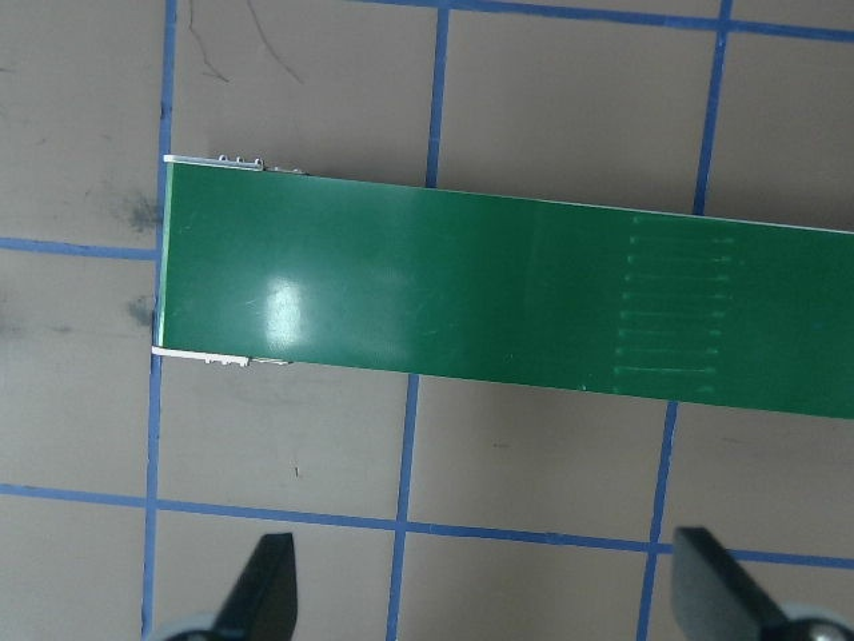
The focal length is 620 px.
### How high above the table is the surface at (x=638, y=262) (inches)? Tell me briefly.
It's 2.8 inches up.

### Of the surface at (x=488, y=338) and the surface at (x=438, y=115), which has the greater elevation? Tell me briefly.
It's the surface at (x=488, y=338).

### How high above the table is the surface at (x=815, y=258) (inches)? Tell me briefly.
Its height is 2.7 inches.

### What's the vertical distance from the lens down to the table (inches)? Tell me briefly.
It's 22.1 inches up.

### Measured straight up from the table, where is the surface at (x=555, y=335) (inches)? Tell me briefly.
Its height is 2.8 inches.

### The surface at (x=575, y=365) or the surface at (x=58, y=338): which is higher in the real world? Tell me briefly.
It's the surface at (x=575, y=365).

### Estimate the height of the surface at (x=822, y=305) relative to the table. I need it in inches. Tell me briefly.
It's 2.7 inches up.

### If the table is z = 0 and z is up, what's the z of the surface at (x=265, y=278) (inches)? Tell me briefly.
Its height is 2.8 inches.

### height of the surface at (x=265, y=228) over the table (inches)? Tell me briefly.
Its height is 2.8 inches.

